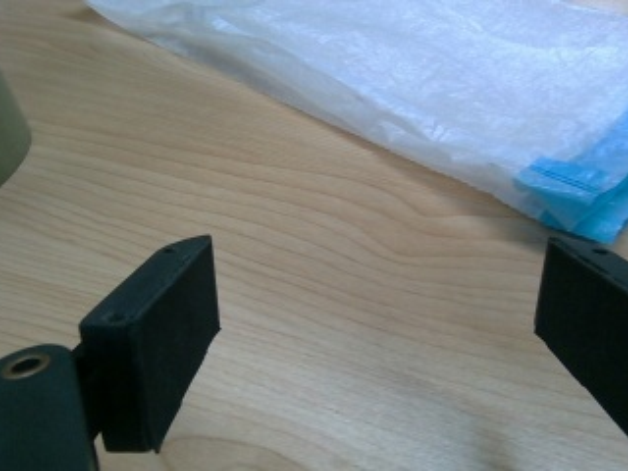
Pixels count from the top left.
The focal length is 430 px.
Q1. Is the plastic bag at (x=473, y=89) nearer the camera than pixel (x=499, y=432), or is it the reverse?
A: the plastic bag at (x=473, y=89)
B: pixel (x=499, y=432)
A1. B: pixel (x=499, y=432)

Q2. I'd like the distance from the camera to pixel (x=299, y=138).
A: 5.5 in
B: 9.1 in
A2. B: 9.1 in

Q3. From the camera's viewpoint, is pixel (x=214, y=320) closer in than pixel (x=297, y=93)?
A: No
B: Yes
A3. B: Yes

Q4. how far apart pixel (x=297, y=93) and pixel (x=438, y=150)
A: 4.1 in
B: 1.9 in
A4. A: 4.1 in

